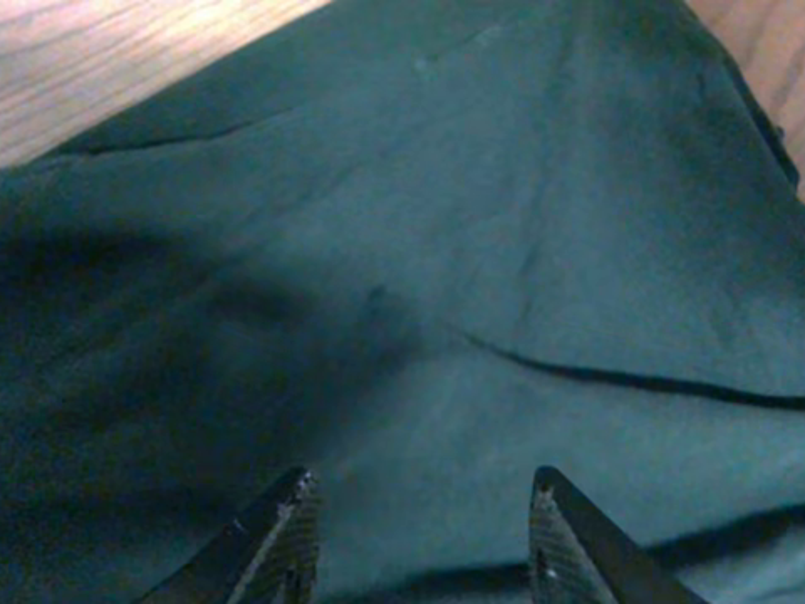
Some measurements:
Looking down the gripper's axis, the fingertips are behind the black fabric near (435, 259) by 11.0 cm.
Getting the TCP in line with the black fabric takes 0.8 cm right and 0.1 cm up.
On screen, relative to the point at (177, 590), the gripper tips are higher.
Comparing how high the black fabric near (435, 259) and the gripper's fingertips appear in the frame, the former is higher.
